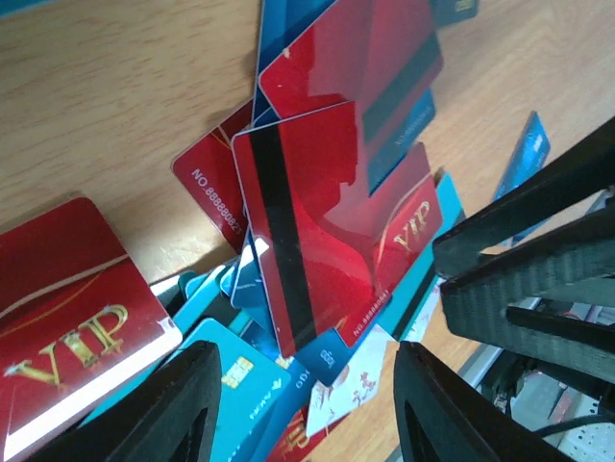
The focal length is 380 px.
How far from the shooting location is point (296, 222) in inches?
5.08

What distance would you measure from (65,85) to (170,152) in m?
0.028

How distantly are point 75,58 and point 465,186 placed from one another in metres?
0.197

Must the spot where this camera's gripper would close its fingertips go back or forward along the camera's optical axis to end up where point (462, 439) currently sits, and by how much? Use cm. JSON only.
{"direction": "back", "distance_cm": 3.4}

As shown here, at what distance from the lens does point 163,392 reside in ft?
0.229

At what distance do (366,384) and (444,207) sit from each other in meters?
0.104

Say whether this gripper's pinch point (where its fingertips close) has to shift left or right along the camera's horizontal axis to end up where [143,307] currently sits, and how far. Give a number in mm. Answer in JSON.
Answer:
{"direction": "left", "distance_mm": 47}

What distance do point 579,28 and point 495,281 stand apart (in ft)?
0.881

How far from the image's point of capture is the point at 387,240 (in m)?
0.168

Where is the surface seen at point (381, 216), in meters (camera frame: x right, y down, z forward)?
(0.033, -0.005, 0.161)

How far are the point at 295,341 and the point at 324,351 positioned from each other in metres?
0.023

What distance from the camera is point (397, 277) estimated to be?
0.182 m

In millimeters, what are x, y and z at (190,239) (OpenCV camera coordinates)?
(-35, 3, 116)

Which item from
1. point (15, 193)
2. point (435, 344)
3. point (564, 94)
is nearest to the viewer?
point (15, 193)

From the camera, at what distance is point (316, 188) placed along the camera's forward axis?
0.131 meters

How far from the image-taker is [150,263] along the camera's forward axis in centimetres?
10.9

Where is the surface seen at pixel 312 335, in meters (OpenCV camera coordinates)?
(0.003, 0.042, 0.149)

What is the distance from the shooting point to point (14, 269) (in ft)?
0.285

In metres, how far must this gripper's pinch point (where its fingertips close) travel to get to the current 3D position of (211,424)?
0.028

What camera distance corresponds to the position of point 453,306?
10.1 centimetres

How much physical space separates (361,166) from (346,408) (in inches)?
5.02

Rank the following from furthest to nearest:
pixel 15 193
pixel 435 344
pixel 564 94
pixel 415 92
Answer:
1. pixel 564 94
2. pixel 435 344
3. pixel 415 92
4. pixel 15 193

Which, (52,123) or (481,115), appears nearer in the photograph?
(52,123)

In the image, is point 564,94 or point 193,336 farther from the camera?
point 564,94

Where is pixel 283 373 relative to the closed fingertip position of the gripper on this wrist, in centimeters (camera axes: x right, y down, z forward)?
(-0.9, 2.4, 5.4)

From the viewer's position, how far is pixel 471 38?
179 mm
